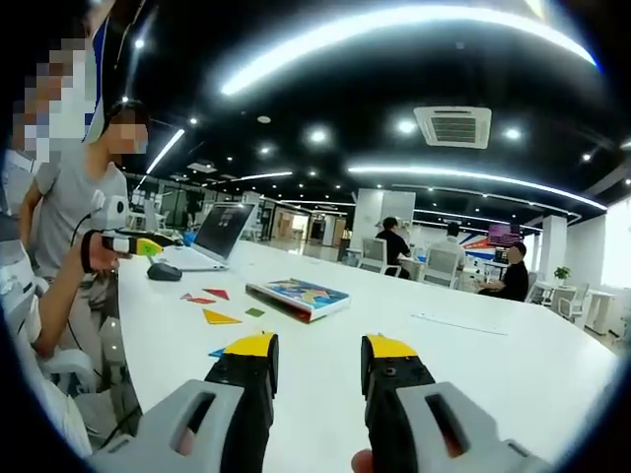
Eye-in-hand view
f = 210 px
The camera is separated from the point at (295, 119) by 2.57 meters.
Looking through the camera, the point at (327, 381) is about 0.22 meters away.
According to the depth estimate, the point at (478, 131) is 1.54 meters from the camera.
